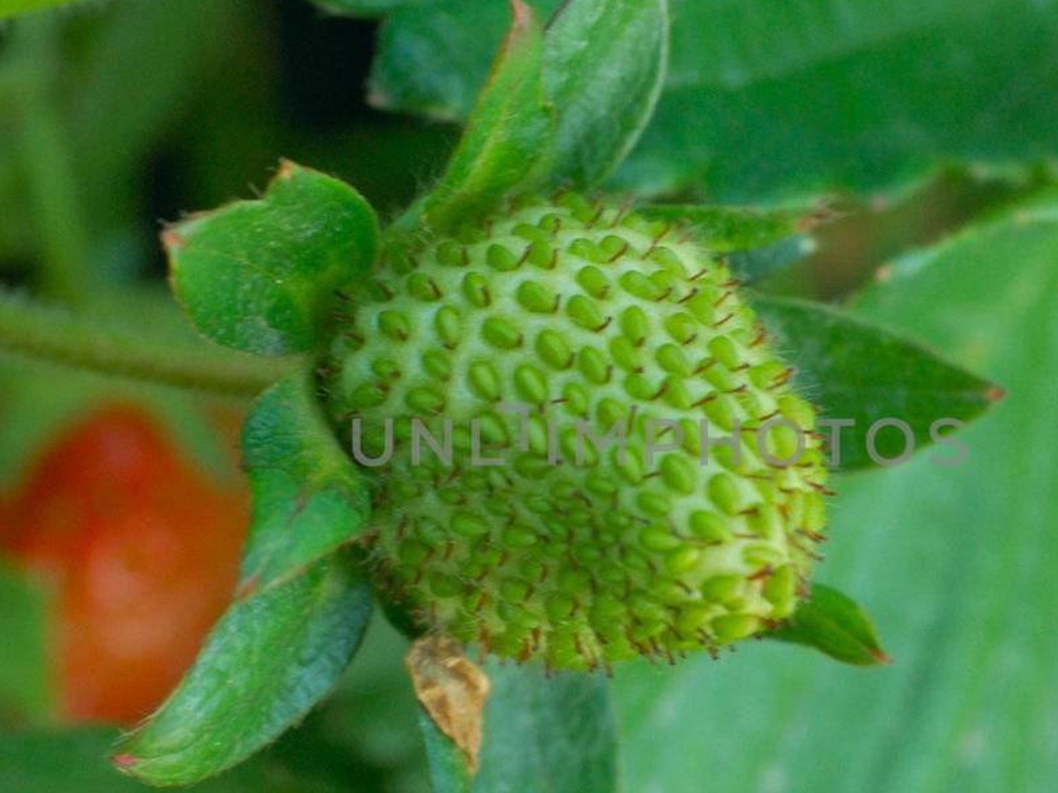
Query: Teleop here, how wide is the green strawberry at (579, 441) so I can set the jaws, in mm?
Result: 20 millimeters wide.
Query: Find the depth of the green sepal at (564, 84). In mm, please.
Result: 120 millimeters.
Query: At what distance from the camera does the red fruit at (102, 550) appear, in mm?
Result: Maybe 172 millimeters.
